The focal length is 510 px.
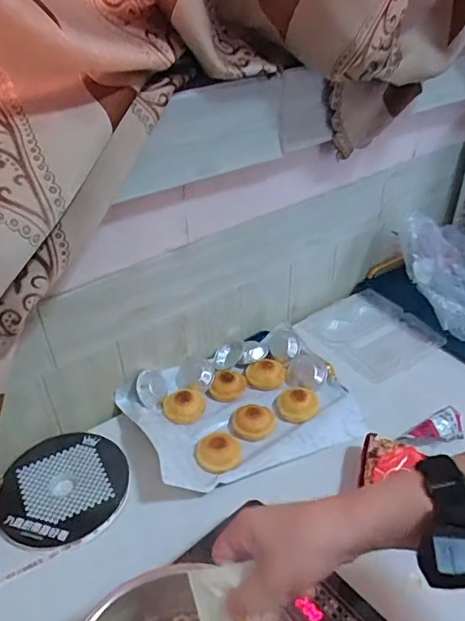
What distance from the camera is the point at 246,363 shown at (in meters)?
0.897

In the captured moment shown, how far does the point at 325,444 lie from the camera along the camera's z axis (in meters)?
0.762

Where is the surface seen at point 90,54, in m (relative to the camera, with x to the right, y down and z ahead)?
(-0.138, -0.249, 0.496)

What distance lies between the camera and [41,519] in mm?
669

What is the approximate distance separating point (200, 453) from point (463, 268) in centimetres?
66.4

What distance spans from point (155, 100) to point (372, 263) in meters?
0.643

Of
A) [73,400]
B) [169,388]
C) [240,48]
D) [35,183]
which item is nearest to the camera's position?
[35,183]

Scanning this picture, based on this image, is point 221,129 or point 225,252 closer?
point 221,129

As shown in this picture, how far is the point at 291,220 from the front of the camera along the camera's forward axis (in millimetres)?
890

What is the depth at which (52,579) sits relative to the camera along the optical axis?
61.6 cm

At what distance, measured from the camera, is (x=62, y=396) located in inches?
30.02

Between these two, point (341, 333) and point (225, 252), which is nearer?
point (225, 252)

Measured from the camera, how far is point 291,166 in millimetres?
793

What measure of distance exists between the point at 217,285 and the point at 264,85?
31.9 cm

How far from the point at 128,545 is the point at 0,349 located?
296 mm

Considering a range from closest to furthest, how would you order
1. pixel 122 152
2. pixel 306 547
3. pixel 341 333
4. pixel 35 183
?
pixel 306 547 → pixel 35 183 → pixel 122 152 → pixel 341 333

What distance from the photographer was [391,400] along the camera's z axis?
849mm

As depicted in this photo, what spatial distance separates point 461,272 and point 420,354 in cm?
22.8

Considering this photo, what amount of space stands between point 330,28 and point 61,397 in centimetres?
64.0

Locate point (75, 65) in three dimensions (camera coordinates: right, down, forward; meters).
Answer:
(-0.157, -0.245, 0.510)

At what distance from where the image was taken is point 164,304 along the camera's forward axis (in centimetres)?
80.6

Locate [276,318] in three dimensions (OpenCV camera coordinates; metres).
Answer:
(0.085, 0.015, 0.990)
